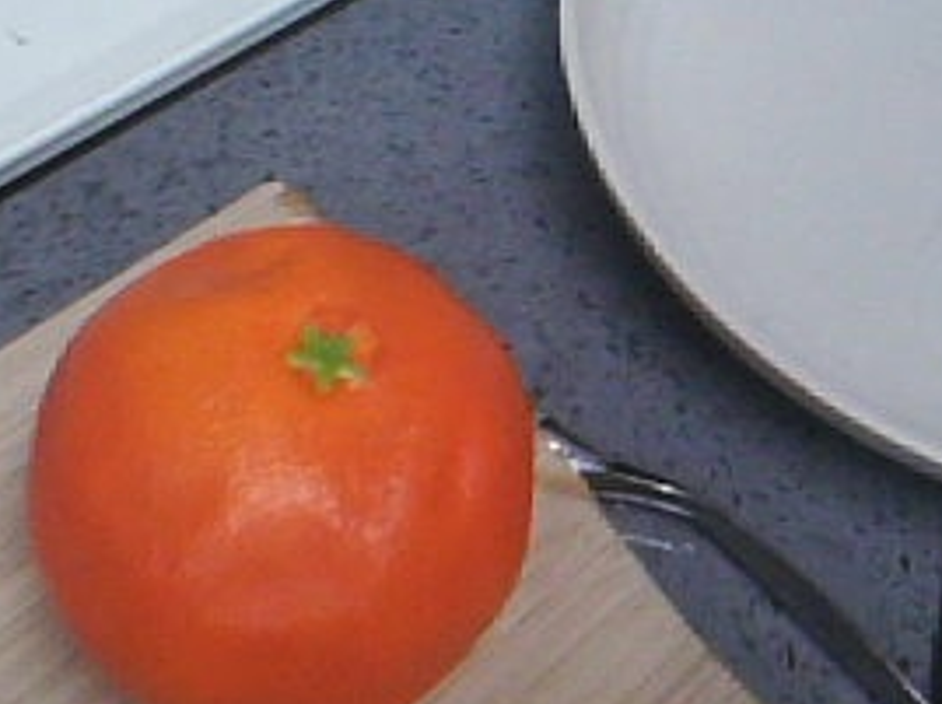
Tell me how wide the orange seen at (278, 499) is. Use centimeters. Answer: 6.9
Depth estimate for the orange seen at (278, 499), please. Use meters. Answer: 0.220
